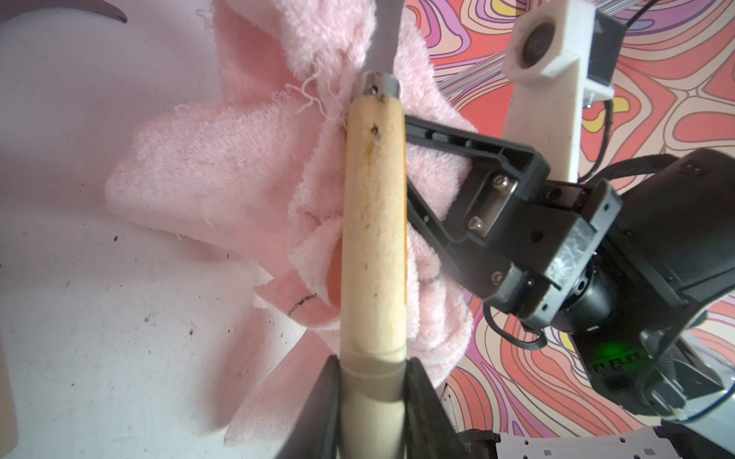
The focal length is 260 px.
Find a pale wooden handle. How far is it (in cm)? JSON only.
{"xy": [373, 238], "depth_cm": 8.2}
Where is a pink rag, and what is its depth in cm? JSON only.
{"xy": [231, 176], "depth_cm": 11.6}
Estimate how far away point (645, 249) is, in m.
0.144
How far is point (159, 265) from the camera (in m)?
0.188
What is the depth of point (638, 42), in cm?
59.4
